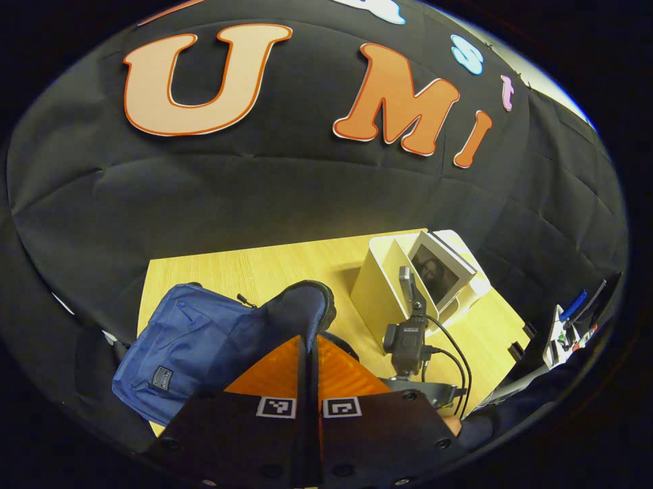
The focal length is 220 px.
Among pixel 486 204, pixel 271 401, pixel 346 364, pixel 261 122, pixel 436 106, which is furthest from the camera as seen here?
pixel 486 204

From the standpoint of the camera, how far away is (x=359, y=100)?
1.249 feet

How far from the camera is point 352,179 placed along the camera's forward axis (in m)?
0.578

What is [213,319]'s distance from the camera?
337 mm

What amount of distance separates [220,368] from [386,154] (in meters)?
0.673

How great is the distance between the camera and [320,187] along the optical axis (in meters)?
0.562

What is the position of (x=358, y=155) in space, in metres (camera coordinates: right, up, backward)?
(0.088, 0.261, -0.516)

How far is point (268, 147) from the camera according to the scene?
0.416m

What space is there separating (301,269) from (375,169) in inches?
15.39

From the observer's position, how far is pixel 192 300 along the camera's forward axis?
1.117ft

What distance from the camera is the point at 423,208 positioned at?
0.812 metres

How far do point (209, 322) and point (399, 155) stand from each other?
66.0 centimetres

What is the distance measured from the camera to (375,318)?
470mm

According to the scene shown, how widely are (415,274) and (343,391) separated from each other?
451mm

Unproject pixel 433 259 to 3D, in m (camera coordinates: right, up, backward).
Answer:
(0.247, -0.036, -0.457)

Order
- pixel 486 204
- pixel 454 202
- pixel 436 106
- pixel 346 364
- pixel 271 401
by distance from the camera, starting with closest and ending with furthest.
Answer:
pixel 271 401 → pixel 346 364 → pixel 436 106 → pixel 454 202 → pixel 486 204

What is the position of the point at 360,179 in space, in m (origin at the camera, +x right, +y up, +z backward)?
(0.100, 0.208, -0.587)

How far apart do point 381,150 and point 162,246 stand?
2.269 feet

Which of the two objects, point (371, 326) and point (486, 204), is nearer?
point (371, 326)

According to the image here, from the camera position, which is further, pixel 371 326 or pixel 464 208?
pixel 464 208

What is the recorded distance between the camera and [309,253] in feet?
2.246

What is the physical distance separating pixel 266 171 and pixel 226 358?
17.74 inches
